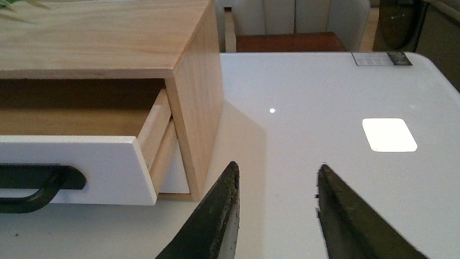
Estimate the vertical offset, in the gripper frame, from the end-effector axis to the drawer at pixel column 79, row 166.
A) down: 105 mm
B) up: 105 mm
A
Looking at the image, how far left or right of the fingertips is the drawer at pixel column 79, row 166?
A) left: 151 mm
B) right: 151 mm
A
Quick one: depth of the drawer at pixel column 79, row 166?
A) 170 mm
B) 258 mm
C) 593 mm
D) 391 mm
B
